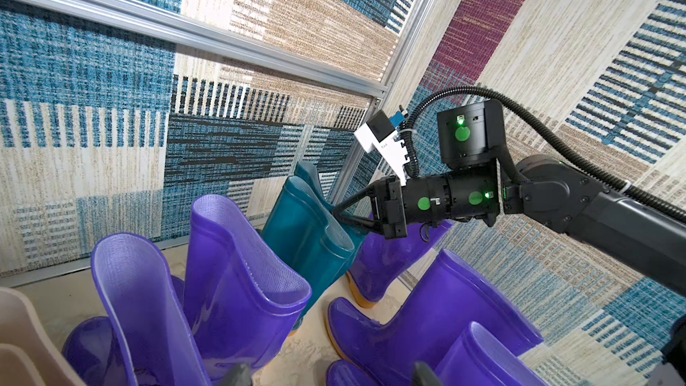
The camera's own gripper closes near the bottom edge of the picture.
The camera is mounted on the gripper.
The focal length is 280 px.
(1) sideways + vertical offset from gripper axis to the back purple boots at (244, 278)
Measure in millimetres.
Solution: left: 78; down: 70
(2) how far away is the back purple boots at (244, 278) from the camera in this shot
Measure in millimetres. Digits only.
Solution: 250
